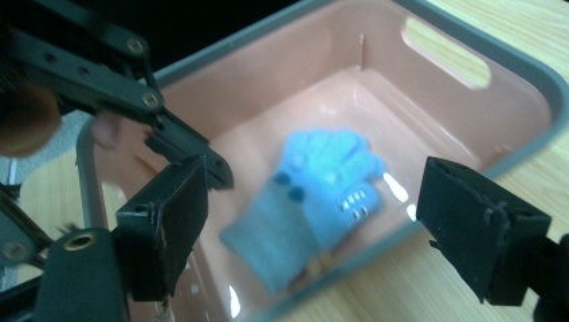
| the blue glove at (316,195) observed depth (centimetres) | 22.3 |
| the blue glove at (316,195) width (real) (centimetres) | 7.9 |
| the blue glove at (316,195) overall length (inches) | 5.2 |
